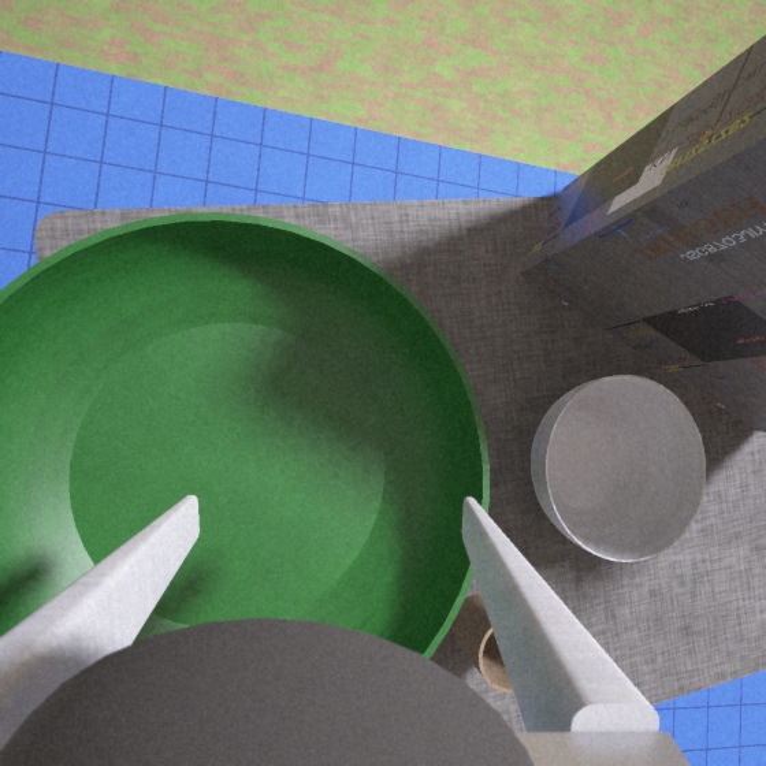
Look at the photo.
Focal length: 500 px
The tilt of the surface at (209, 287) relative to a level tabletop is 41°.
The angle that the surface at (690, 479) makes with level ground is 83°.
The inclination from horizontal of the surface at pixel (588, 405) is 46°.
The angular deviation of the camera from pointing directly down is 14°.
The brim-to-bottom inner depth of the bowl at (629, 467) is 0.038 meters.
